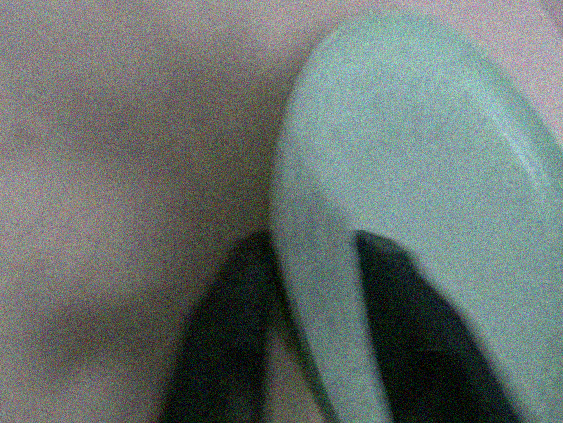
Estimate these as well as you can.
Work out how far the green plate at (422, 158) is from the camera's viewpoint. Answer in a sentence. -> The green plate at (422, 158) sits about 0.163 m away.
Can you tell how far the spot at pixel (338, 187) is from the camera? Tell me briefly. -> About 0.129 m from the camera.
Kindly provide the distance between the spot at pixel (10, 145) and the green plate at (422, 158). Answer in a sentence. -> The distance is about 0.156 m.
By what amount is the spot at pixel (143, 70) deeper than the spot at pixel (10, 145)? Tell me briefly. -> 0.021 m more distance.
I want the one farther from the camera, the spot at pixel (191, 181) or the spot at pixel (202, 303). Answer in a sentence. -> The spot at pixel (191, 181) is further.
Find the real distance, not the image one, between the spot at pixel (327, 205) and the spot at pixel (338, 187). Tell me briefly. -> approx 0.010 m
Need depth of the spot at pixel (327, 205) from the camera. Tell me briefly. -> Around 0.124 m.
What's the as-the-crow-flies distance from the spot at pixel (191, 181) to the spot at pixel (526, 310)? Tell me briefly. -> Roughly 0.176 m.
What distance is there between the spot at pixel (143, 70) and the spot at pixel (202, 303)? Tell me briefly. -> Approximately 0.076 m.
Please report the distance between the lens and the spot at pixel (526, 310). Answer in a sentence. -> That's 0.173 m.
